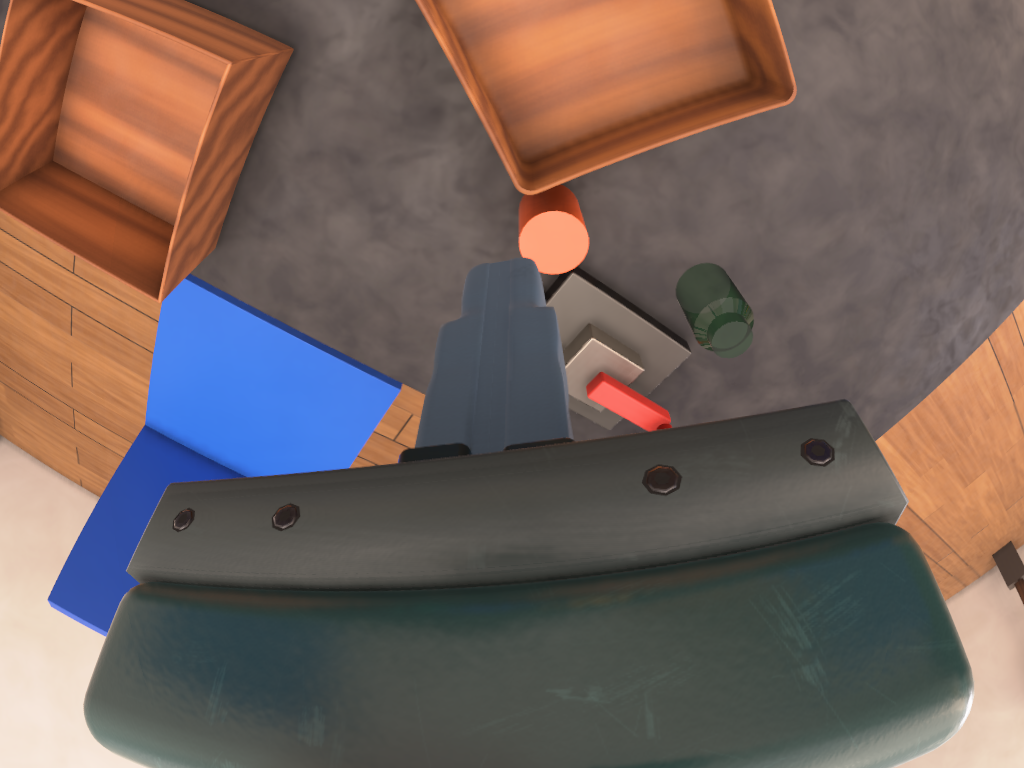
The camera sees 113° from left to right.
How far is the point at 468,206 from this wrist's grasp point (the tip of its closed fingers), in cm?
23.7

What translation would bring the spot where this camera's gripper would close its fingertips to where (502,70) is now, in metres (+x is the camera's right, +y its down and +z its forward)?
(-0.005, -0.176, 0.145)

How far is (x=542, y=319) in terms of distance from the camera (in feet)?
0.376

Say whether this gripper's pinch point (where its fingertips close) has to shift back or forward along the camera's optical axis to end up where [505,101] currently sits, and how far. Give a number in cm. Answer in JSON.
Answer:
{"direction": "forward", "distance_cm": 15.8}

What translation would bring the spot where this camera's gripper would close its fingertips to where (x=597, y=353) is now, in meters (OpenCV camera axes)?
(0.067, 0.004, 0.243)

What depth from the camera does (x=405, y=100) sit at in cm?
31.1

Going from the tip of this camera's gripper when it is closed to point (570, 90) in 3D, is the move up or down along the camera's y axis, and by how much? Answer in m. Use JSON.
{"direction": "up", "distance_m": 0.166}

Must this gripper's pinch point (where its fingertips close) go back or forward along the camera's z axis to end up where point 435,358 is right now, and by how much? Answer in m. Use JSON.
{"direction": "back", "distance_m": 0.038}

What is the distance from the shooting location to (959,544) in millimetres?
2210

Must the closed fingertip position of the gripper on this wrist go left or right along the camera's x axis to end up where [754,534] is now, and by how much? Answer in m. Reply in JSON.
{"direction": "right", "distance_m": 0.028}

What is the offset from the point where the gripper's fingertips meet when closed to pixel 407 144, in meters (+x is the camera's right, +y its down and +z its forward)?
(-0.072, -0.140, 0.181)

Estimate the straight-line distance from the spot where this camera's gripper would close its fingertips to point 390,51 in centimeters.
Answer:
24.9

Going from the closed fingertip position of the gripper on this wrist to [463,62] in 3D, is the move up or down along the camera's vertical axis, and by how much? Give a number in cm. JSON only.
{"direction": "up", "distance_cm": 16.0}

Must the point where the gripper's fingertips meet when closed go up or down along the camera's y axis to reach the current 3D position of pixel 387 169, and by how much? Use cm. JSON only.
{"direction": "up", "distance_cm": 12.6}

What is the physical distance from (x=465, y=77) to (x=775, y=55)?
0.595ft

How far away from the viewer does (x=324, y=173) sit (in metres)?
0.343

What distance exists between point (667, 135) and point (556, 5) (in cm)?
11.4

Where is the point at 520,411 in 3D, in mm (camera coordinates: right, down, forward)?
(2, 5, 92)

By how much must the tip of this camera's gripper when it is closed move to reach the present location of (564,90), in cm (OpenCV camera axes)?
(3.6, -16.6, 15.3)

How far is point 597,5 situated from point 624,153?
109 mm
